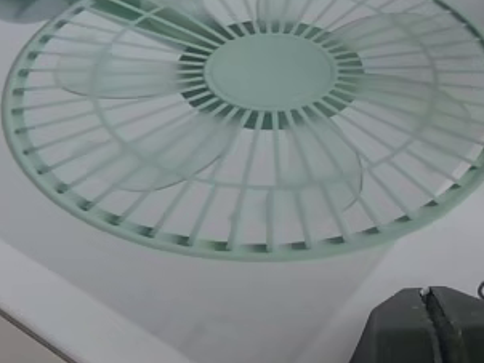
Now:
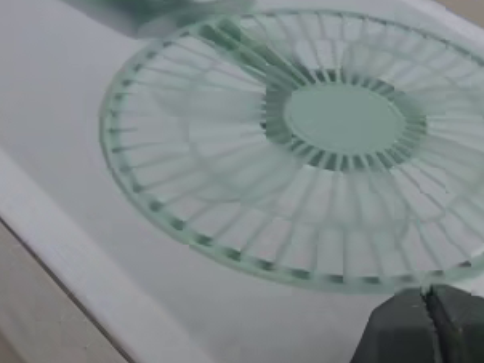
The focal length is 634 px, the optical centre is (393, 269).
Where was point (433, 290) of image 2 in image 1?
on the gripper
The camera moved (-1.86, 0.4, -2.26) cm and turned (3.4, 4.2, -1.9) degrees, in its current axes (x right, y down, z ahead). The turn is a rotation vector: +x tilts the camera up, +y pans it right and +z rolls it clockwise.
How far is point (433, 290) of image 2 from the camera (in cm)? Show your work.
Same point in image 1: it moves with the camera, so can't triangulate
Estimated depth ≈ 9.8 cm
